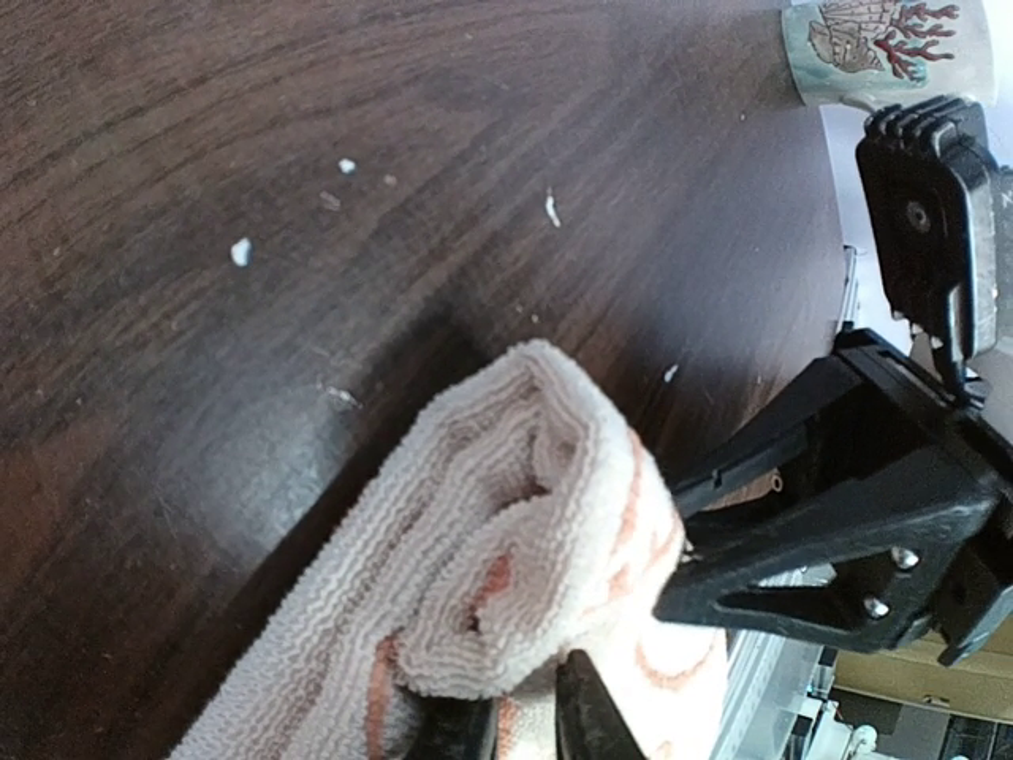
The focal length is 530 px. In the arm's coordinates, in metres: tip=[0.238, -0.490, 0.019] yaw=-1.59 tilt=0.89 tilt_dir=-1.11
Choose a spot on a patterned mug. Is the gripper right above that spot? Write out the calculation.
Patterned mug: pixel (866, 54)
Going straight down, the gripper lands at: (477, 648)
Gap right in the image ~ 0.265 m
Gap up in the image ~ 0.258 m
Image right, in the arm's axes = (cos(yaw), sin(yaw)) = (cos(-1.59), sin(-1.59)) = (-0.019, -1.000)
Image up, in the arm's axes = (-sin(yaw), cos(yaw)) = (1.000, -0.019)
Move = gap right * image right + gap up * image up = 0.265 * (-0.019, -1.000) + 0.258 * (1.000, -0.019) = (0.253, -0.270) m
Target = tip + move = (0.238, -0.490) + (0.253, -0.270) = (0.491, -0.760) m
Length of the move = sqrt(0.253**2 + (-0.270)**2) = 0.370 m
Lined up (within 0.02 m)? 0.370 >= 0.02, so no
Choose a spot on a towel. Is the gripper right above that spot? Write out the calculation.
Towel: pixel (515, 539)
Going straight down, the gripper lands at: (477, 648)
Gap right in the image ~ -0.013 m, ignoring height (the point only appears right of the landing spot because of the viewpoint)
Gap up in the image ~ 0.034 m
Image right, in the arm's axes = (cos(yaw), sin(yaw)) = (cos(-1.59), sin(-1.59)) = (-0.019, -1.000)
Image up, in the arm's axes = (-sin(yaw), cos(yaw)) = (1.000, -0.019)
Move = gap right * image right + gap up * image up = -0.013 * (-0.019, -1.000) + 0.034 * (1.000, -0.019) = (0.034, 0.012) m
Target = tip + move = (0.238, -0.490) + (0.034, 0.012) = (0.272, -0.478) m
Length of the move = sqrt(0.034**2 + 0.012**2) = 0.036 m
Lined up (within 0.02 m)? 0.036 >= 0.02, so no
